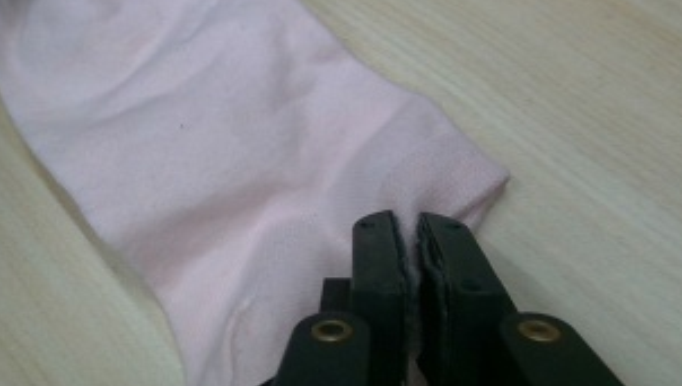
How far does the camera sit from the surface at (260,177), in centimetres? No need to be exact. ~12 centimetres.
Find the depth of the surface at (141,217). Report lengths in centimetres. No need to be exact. ~12 centimetres.
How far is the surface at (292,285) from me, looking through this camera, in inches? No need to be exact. ~4 inches.
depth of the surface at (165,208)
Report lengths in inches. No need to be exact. ~5 inches.
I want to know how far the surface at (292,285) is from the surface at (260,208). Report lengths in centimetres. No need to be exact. ~2 centimetres.
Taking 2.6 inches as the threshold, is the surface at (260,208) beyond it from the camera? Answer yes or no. Yes.
